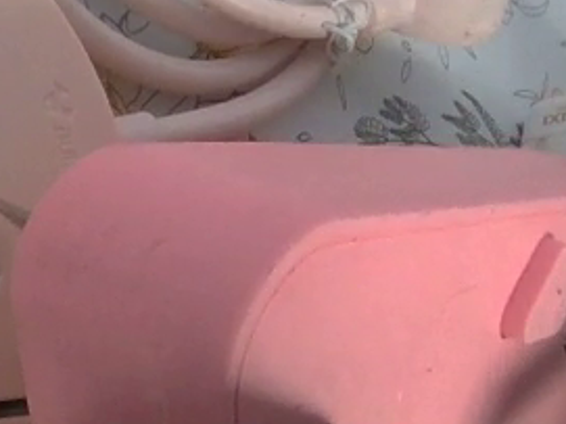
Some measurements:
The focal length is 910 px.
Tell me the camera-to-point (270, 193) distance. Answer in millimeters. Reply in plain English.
Point (270, 193) is at a depth of 94 mm.
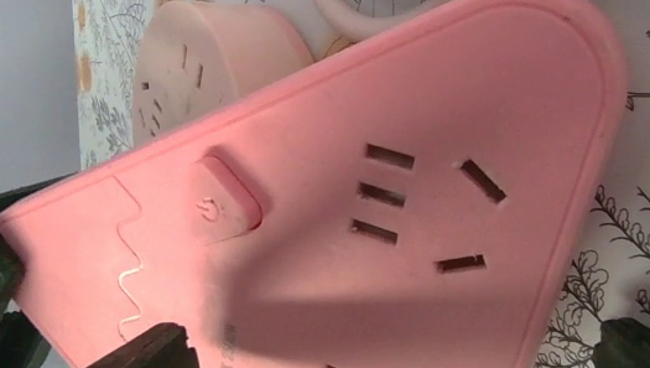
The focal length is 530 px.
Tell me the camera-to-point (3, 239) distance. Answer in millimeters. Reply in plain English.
Point (3, 239) is at a depth of 124 mm.
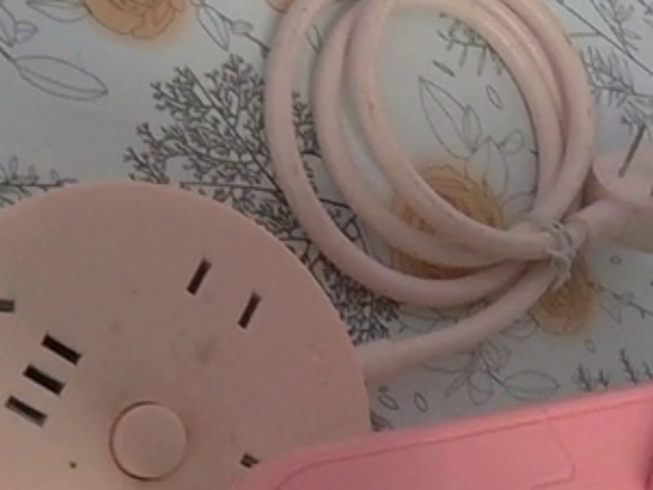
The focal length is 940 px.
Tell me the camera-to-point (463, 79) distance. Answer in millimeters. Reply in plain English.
Point (463, 79) is at a depth of 274 mm.
